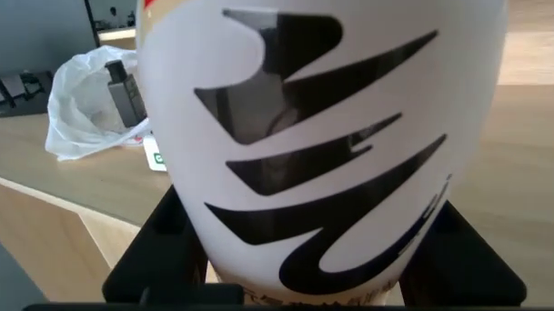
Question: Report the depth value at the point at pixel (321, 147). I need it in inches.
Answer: About 2.1 inches.

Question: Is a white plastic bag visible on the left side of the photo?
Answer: Yes, a white plastic bag is visible on the left side of the photo.

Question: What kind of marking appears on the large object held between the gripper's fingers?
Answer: Bold, black, brushstroke-like shapes

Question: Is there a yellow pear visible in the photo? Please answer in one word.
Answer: No

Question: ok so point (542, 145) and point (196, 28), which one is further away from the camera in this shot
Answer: Point (542, 145).

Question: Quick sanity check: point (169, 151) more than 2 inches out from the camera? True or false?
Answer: True.

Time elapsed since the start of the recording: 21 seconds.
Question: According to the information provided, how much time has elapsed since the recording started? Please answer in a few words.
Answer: 21 seconds

